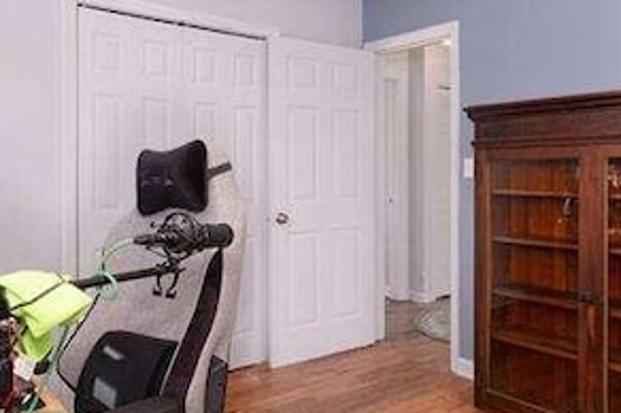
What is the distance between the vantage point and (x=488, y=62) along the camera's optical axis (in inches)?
132

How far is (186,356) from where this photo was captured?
180cm

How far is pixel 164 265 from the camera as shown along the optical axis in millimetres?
1573

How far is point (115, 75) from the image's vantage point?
11.5 feet

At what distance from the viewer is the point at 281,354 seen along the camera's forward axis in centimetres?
392

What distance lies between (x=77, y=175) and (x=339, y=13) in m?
2.01

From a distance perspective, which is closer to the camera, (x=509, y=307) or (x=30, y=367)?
(x=30, y=367)

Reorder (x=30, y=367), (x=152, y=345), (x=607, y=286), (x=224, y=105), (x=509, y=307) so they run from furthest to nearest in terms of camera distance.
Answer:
(x=224, y=105), (x=509, y=307), (x=607, y=286), (x=152, y=345), (x=30, y=367)

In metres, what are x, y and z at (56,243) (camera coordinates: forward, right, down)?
(3.39, -1.24, 0.18)

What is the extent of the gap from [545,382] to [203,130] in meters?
2.42

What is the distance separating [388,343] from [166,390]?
277 centimetres

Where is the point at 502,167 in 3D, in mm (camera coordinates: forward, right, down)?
(2984, 1020, -206)

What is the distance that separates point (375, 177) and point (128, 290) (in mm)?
2473

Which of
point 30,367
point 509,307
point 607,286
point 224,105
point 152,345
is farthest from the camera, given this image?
point 224,105

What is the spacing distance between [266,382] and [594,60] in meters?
2.59

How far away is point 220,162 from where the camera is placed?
205 cm

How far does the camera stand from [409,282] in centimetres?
566

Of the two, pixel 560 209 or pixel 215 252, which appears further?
pixel 560 209

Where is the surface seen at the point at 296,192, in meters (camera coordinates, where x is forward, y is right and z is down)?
(3.96, -0.06, -0.09)

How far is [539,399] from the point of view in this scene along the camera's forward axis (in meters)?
2.83

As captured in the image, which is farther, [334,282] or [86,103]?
[334,282]

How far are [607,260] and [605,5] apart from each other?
1.30 meters

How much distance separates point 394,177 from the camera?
221 inches
